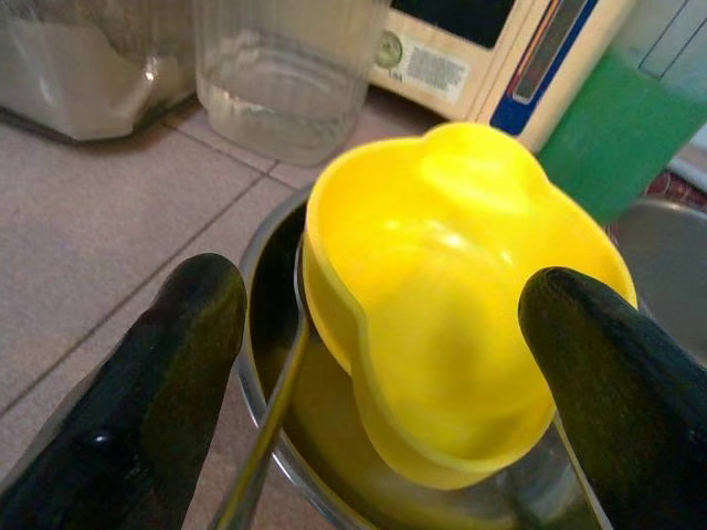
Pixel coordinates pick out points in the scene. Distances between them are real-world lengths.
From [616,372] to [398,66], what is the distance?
8.49 inches

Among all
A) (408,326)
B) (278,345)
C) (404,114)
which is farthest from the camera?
(404,114)

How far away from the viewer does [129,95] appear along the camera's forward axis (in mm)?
188

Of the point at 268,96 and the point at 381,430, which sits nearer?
the point at 381,430

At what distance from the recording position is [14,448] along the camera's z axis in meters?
0.127

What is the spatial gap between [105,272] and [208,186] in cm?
6.3

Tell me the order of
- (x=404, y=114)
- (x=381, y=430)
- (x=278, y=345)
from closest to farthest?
1. (x=381, y=430)
2. (x=278, y=345)
3. (x=404, y=114)

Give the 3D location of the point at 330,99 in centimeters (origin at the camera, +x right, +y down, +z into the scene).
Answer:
(-1.4, -8.8, 23.7)

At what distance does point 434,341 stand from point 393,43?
6.39 inches

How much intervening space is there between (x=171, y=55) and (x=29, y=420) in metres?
0.152

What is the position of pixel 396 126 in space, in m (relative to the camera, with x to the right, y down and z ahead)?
(0.023, -0.083, 0.267)

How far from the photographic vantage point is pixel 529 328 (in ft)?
0.331

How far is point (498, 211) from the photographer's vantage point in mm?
182

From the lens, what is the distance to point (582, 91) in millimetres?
221

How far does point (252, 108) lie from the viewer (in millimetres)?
225

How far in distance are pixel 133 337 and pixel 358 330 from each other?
0.183ft

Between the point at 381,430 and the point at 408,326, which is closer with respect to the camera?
the point at 381,430

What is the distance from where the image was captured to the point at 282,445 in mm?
112

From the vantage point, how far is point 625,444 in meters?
0.068

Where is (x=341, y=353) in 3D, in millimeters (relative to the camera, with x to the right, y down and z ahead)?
(-4, 25, 123)

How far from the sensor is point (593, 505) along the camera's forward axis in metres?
0.077

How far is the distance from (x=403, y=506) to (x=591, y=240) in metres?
0.109

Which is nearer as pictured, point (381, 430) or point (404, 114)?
point (381, 430)
